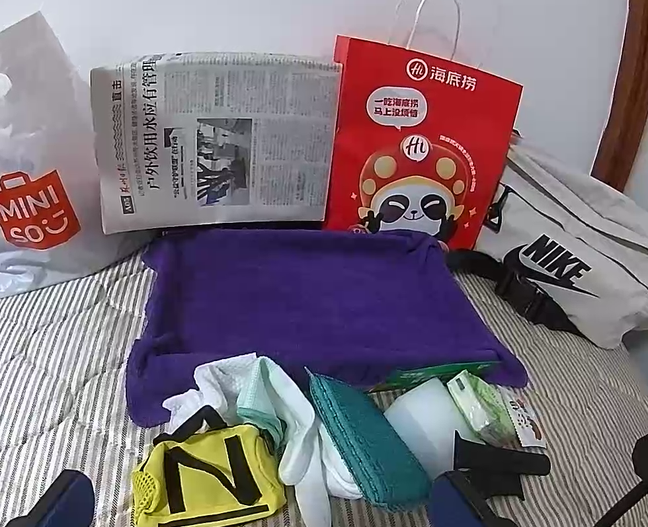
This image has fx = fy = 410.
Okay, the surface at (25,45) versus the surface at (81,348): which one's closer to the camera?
The surface at (25,45).
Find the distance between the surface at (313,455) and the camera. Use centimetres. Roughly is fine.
26 centimeters.
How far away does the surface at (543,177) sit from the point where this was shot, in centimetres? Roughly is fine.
49 centimeters.
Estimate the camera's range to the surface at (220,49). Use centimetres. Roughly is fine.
45 centimeters.
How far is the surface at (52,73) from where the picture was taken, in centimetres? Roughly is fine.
27 centimeters.
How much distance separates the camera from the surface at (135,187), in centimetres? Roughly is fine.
39 centimeters.
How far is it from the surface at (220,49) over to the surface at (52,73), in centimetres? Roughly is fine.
23 centimeters.
